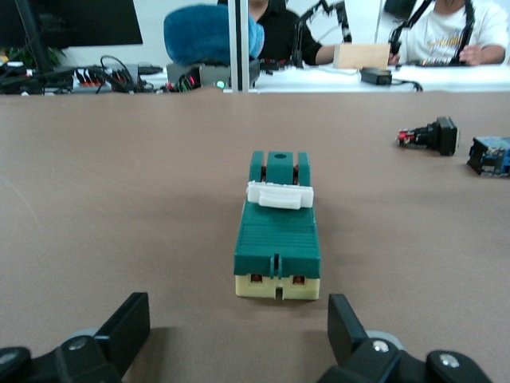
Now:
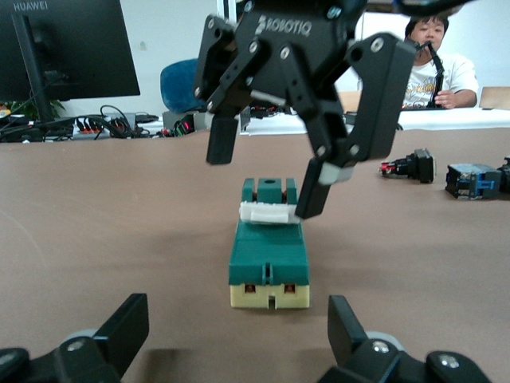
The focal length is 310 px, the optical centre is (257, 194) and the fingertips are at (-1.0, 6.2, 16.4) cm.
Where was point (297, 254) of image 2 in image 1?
[308, 244]
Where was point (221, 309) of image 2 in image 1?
[225, 297]
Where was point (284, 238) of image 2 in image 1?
[294, 223]
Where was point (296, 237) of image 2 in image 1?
[307, 223]
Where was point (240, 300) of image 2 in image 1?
[246, 290]
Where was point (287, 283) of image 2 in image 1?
[296, 275]
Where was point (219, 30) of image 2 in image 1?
out of view
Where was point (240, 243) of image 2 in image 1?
[246, 228]
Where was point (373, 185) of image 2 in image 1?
[389, 156]
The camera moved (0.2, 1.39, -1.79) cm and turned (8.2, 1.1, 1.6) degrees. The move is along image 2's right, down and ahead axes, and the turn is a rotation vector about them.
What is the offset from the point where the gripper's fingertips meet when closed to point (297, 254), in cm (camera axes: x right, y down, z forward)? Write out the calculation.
Match in image 1: (308, 244)
Lens distortion: small
With the camera's turn undone = (308, 244) rotated by (-8.2, -1.1, -1.6) degrees = (306, 289)
Shift in y = 289 - 254 = 35 px
Pixels from centre = 289 - 194 = 95 px
Depth = (focal length * move down - pixels from centre * move ahead) / shift = (310 * 1.39 - 95 * (-1.79)) / 35 = (430.9 - (-170.05)) / 35 = 600.95 / 35 = 17.2 cm
Right of the camera = (x - centre x) * depth / focal length = (297 - 257) * 17.2 / 310 = 2.2 cm
Down from the camera = (y - centre y) * depth / focal length = (254 - 194) * 17.2 / 310 = 3.3 cm
Offset = (right, down, depth) - fingertips = (2.2, 3.3, 17.2) - (-1.0, 6.2, 16.4) = (3.2, -2.9, 0.8) cm
Would closing now pinch that exact spot? no
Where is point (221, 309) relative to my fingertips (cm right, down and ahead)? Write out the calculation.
Match in image 1: (225, 297)
Lens distortion: small
With the camera's turn undone = (225, 297) rotated by (-8.2, -1.1, -1.6) degrees = (221, 350)
Shift in y = 350 - 309 = 41 px
Pixels from centre = 350 - 194 = 156 px
Depth = (focal length * move down - pixels from centre * move ahead) / shift = (310 * 1.39 - 156 * (-1.79)) / 41 = (430.9 - (-279.24)) / 41 = 710.14 / 41 = 17.3 cm
Right of the camera = (x - centre x) * depth / focal length = (221 - 257) * 17.3 / 310 = -2.0 cm
Down from the camera = (y - centre y) * depth / focal length = (309 - 194) * 17.3 / 310 = 6.4 cm
Offset = (right, down, depth) - fingertips = (-2.0, 6.4, 17.3) - (-1.0, 6.2, 16.4) = (-1.0, 0.2, 0.9) cm
Would closing now pinch that exact spot? maybe
